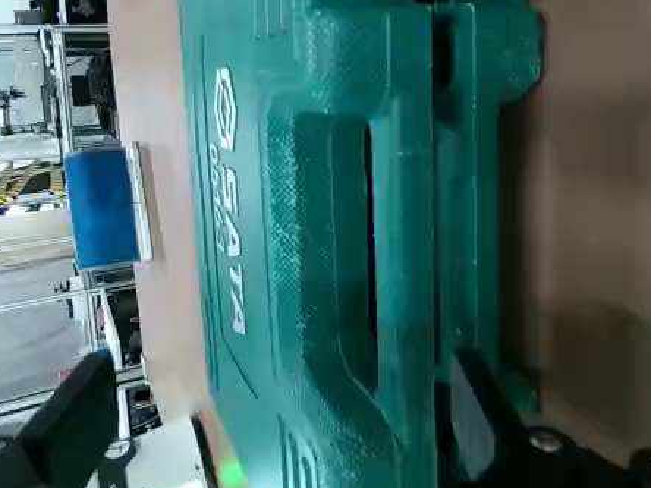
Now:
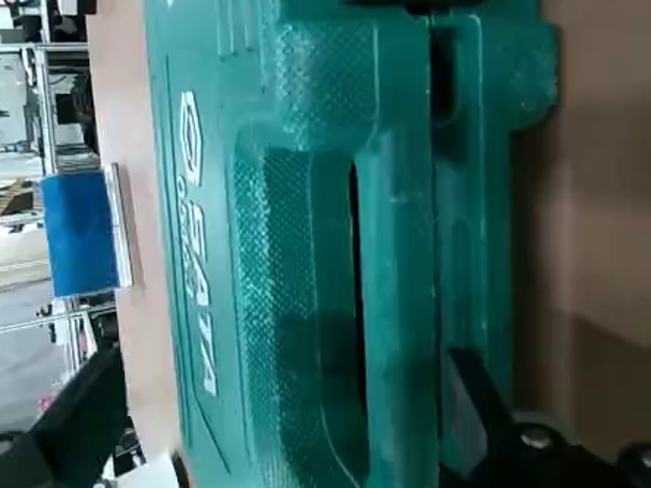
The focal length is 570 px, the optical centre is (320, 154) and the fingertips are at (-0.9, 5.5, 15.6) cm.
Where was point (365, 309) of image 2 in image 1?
[376, 250]
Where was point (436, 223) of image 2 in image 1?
[436, 177]
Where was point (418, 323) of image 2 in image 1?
[420, 258]
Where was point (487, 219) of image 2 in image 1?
[478, 175]
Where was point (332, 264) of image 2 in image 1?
[348, 214]
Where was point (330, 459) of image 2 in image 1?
[344, 375]
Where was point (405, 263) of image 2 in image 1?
[410, 207]
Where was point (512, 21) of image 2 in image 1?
[502, 8]
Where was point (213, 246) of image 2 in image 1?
[245, 202]
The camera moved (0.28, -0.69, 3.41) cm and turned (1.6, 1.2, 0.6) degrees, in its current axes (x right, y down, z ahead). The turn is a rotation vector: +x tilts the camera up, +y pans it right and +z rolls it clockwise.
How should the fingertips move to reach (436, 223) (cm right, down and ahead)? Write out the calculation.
In image 1: (436, 177)
Lens distortion: small
Corrected for the turn = (436, 177) rotated by (-1.6, -1.2, -0.6) degrees = (424, 192)
Parallax in y = 192 - 223 = -31 px
Pixels from centre = 192 - 154 = 38 px
Depth = (focal length * move down - pixels from centre * move ahead) / parallax = (570 * (-0.69) - 38 * 3.41) / (-31) = (-393.3 - 129.58) / (-31) = -522.88 / (-31) = 16.9 cm
Right of the camera = (x - centre x) * depth / focal length = (436 - 320) * 16.9 / 570 = 3.4 cm
Down from the camera = (y - centre y) * depth / focal length = (223 - 154) * 16.9 / 570 = 2.0 cm
Offset = (right, down, depth) - fingertips = (3.4, 2.0, 16.9) - (-0.9, 5.5, 15.6) = (4.3, -3.5, 1.3) cm
Between the fingers? no
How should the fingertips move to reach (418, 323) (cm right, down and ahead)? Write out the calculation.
In image 1: (420, 258)
Lens distortion: small
Corrected for the turn = (420, 258) rotated by (-1.6, -1.2, -0.6) degrees = (409, 273)
Parallax in y = 273 - 323 = -50 px
Pixels from centre = 273 - 154 = 119 px
Depth = (focal length * move down - pixels from centre * move ahead) / parallax = (570 * (-0.69) - 119 * 3.41) / (-50) = (-393.3 - 405.79) / (-50) = -799.09 / (-50) = 16.0 cm
Right of the camera = (x - centre x) * depth / focal length = (418 - 320) * 16.0 / 570 = 2.8 cm
Down from the camera = (y - centre y) * depth / focal length = (323 - 154) * 16.0 / 570 = 4.7 cm
Offset = (right, down, depth) - fingertips = (2.8, 4.7, 16.0) - (-0.9, 5.5, 15.6) = (3.7, -0.8, 0.4) cm
Between the fingers? maybe
